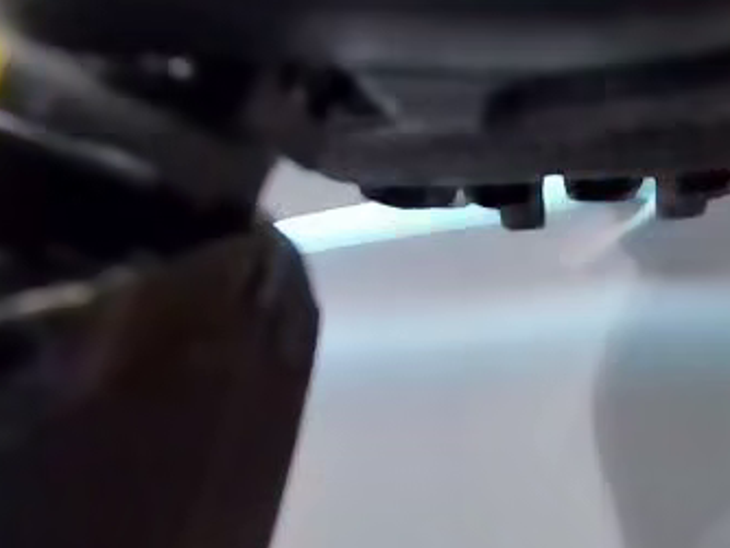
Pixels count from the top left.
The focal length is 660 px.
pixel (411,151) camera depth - 3 inches
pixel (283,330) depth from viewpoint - 3 inches
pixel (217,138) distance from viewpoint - 3 inches
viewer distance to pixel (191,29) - 2 inches
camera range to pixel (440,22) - 2 inches
